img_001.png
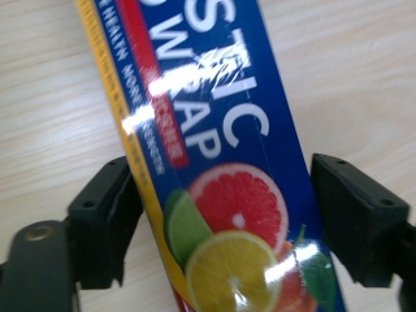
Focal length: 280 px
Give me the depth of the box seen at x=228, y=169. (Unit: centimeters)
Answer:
~7.7 centimetres.
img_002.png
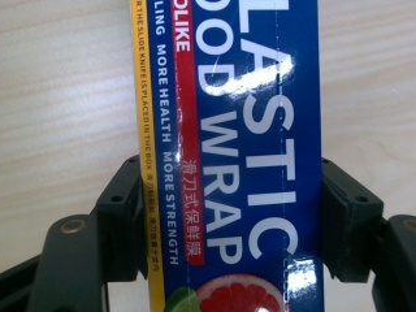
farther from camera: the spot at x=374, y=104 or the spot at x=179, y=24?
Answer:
The spot at x=374, y=104.
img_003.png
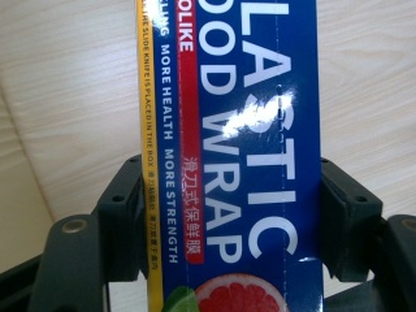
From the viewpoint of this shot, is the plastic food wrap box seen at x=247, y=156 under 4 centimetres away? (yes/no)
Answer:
No.
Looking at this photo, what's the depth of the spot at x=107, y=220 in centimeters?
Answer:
~7.1 centimetres.
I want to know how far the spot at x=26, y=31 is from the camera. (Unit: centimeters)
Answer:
~21.2 centimetres.
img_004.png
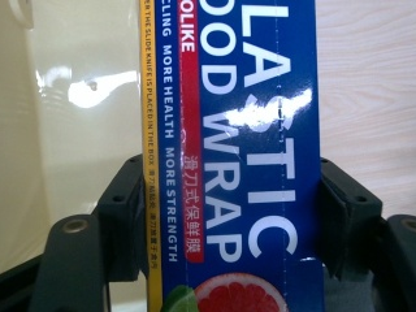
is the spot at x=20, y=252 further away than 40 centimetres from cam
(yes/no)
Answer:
No.
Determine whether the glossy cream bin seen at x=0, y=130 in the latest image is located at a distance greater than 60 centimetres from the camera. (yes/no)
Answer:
No.
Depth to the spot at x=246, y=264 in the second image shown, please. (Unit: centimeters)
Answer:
~8.3 centimetres.
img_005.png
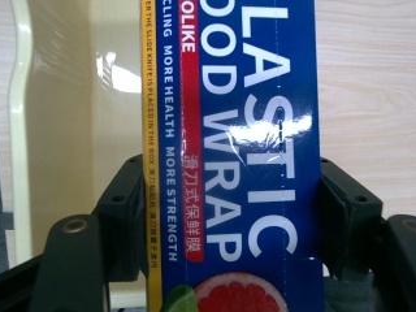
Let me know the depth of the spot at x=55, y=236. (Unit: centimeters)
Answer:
~6.2 centimetres.
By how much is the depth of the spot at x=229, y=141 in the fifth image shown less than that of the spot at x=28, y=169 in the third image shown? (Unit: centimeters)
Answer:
14.2 centimetres.
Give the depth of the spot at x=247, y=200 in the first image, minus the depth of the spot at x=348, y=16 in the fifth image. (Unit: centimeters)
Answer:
-28.3 centimetres.
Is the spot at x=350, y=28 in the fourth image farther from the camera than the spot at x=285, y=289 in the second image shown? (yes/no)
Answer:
Yes.
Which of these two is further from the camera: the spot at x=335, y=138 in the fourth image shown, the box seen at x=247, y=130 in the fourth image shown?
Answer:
The spot at x=335, y=138 in the fourth image shown.
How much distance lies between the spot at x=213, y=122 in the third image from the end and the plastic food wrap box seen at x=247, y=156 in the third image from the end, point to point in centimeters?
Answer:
~1.4 centimetres.
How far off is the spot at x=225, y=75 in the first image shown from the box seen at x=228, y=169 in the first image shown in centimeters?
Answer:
~2.6 centimetres.
